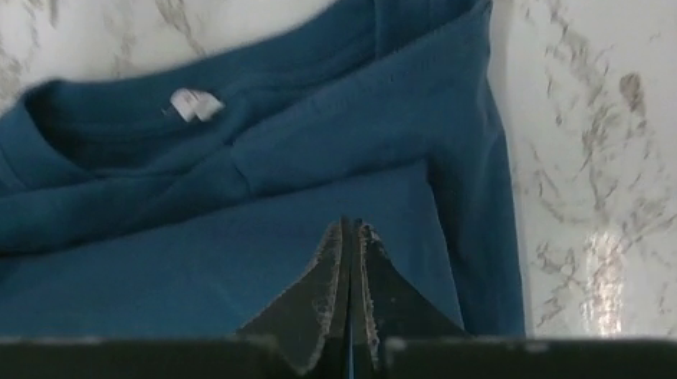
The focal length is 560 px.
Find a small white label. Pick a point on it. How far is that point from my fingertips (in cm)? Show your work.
Where the fingertips would meet: at (352, 236), depth ~ 14.9 cm
Small white label: at (191, 102), depth ~ 22.3 cm
Forward = object depth - fingertip depth = 22.3 - 14.9 = 7.4 cm
Right of the fingertips ~ -6.5 cm
Down from the fingertips ~ -4.3 cm
Distance = sqrt(forward**2 + right**2 + down**2) = sqrt(7.4**2 + (-6.5)**2 + (-4.3)**2) = 10.7 cm
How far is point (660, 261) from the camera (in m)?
0.198
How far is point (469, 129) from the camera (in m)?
0.196
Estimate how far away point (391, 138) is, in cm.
20.0
